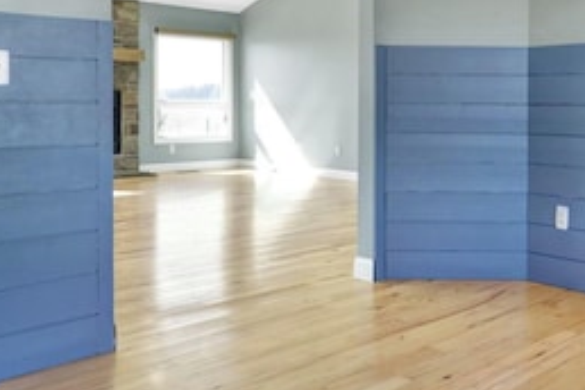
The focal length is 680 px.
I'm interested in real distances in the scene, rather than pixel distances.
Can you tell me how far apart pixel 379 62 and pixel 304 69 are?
6.66m

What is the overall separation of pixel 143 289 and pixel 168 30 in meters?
7.55

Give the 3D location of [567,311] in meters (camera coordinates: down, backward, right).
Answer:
(0.60, -3.52, 1.45)

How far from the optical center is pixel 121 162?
35.1ft

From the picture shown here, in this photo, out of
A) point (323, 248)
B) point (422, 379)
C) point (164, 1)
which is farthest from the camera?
point (164, 1)

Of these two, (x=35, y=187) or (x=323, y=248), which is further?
(x=323, y=248)

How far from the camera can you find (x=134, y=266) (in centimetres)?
482

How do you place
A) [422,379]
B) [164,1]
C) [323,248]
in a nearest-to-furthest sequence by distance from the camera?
[422,379]
[323,248]
[164,1]

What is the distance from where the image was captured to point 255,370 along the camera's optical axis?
116 inches

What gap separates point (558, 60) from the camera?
381cm

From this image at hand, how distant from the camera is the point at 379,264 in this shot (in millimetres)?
4261

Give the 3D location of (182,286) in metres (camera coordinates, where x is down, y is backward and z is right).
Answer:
(0.51, -4.28, -0.62)

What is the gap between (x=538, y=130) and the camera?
3979 mm

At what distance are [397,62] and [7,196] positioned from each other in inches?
89.9

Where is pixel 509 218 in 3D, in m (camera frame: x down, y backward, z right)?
(0.14, -4.13, 1.35)

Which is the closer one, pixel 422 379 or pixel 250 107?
pixel 422 379

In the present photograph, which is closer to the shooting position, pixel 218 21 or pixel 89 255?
pixel 89 255

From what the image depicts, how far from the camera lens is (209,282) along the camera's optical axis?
437 centimetres

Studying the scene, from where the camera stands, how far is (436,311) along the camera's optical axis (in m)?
3.60

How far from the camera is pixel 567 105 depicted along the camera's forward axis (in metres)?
3.78

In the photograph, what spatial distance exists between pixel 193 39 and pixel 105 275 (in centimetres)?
880

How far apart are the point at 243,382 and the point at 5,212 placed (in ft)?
3.76

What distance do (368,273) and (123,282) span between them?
4.85 feet
